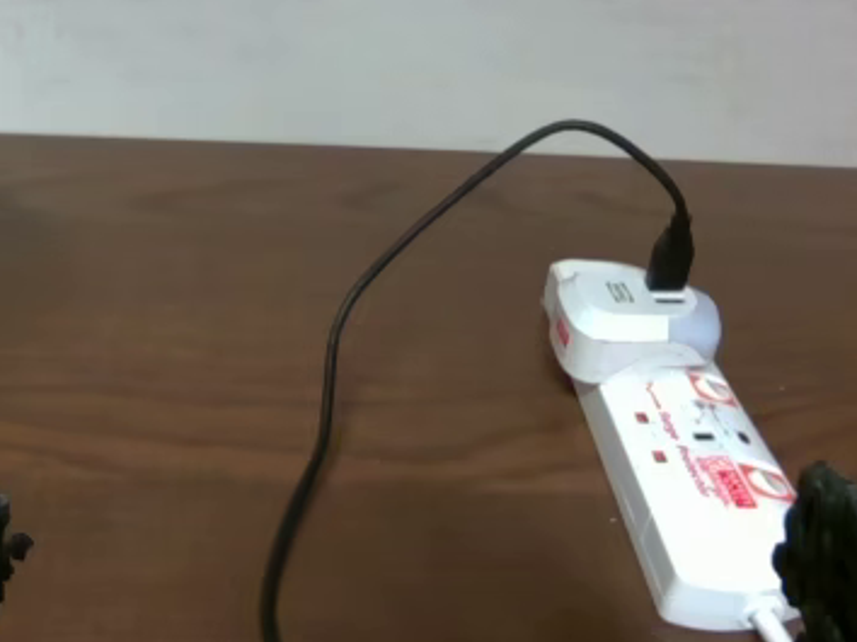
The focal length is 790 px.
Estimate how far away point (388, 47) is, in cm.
58.0
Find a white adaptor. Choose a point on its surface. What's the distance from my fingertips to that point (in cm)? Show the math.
Where the fingertips would meet: at (370, 561), depth ≈ 9.5 cm
White adaptor: at (705, 495), depth ≈ 29.0 cm
Forward = object depth − fingertip depth = 29.0 − 9.5 = 19.5 cm
Right of the fingertips ≈ 12.4 cm
Down from the fingertips ≈ 4.8 cm
Straight-line distance = √(forward² + right² + down²) = √(19.5² + 12.4² + 4.8²) = 23.6 cm
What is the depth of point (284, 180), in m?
0.571
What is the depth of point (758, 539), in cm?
27.4
